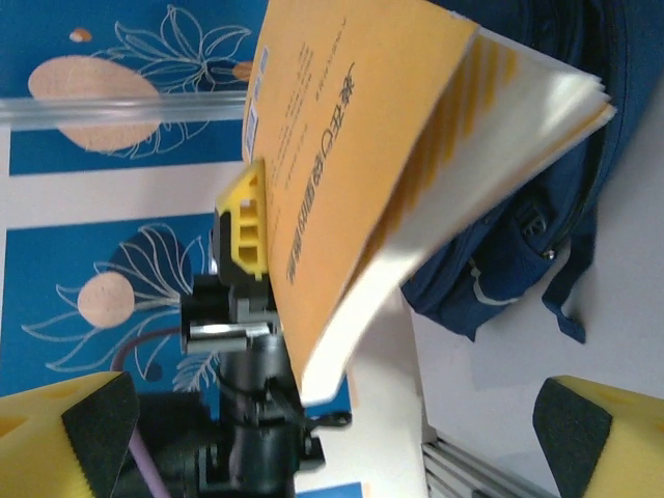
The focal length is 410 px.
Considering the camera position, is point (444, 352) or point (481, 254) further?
point (444, 352)

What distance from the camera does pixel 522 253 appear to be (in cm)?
34.3

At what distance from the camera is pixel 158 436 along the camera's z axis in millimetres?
229

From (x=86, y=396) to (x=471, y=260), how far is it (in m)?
0.382

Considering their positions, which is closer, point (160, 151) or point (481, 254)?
point (481, 254)

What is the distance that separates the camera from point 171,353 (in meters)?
0.731

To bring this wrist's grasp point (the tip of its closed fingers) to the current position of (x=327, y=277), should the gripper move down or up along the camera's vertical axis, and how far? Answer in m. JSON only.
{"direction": "up", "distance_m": 0.024}

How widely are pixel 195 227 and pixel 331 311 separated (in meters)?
0.737

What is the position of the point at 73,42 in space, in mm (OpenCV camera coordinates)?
(-427, -344, 671)

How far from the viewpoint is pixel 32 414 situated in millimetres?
71

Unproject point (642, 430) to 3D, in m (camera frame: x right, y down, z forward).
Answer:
(0.051, 0.030, 0.066)

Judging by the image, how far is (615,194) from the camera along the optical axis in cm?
29.1

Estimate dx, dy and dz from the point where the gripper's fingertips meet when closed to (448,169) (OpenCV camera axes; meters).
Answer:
(0.027, -0.053, 0.003)

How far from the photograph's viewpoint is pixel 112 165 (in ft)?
2.681

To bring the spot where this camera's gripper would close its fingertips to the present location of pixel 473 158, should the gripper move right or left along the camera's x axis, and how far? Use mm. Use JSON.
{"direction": "right", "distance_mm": 32}

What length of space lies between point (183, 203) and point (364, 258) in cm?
77.1

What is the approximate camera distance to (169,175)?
0.828 metres

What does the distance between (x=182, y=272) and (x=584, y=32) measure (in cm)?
71.8

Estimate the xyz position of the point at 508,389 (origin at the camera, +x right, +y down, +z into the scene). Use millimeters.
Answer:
(200, 157, 453)

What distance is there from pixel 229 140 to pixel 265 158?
2.280 ft

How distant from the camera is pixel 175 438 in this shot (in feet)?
0.759

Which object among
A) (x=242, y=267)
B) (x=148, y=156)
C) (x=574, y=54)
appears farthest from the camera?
(x=148, y=156)

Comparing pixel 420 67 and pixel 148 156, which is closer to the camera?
pixel 420 67

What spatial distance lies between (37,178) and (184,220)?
0.968 ft

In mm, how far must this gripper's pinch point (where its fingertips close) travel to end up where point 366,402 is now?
729

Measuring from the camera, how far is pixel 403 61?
99 mm

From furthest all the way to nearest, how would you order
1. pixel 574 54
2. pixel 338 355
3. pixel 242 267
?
pixel 574 54 → pixel 242 267 → pixel 338 355
